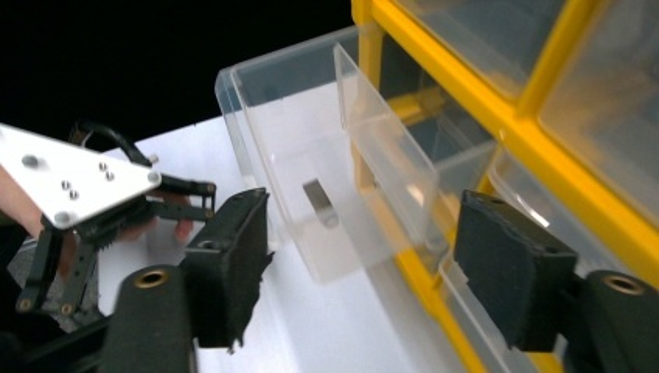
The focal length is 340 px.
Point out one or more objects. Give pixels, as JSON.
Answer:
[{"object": "pulled-out clear plastic drawer", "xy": [311, 179]}]

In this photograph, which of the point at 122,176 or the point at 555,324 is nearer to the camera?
the point at 555,324

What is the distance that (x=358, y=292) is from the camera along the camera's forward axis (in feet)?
1.051

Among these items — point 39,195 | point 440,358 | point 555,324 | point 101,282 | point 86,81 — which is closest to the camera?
point 555,324

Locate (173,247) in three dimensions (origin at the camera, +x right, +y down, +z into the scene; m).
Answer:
(-0.167, 0.066, 0.360)

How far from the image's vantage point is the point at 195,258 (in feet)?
0.220

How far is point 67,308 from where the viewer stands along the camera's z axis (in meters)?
0.231

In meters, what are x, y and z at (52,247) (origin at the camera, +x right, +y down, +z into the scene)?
(-0.193, 0.043, 0.234)

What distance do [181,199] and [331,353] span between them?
188mm

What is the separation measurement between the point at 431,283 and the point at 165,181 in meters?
0.239

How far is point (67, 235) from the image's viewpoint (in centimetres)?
24.5

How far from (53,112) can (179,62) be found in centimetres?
34.7

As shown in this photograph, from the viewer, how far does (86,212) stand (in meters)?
0.207

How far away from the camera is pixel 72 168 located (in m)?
0.207

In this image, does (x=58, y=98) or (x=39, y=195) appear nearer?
(x=39, y=195)

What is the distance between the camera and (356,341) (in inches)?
11.63

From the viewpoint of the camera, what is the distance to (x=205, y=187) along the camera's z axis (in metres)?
0.293

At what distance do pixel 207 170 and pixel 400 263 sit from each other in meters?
0.263
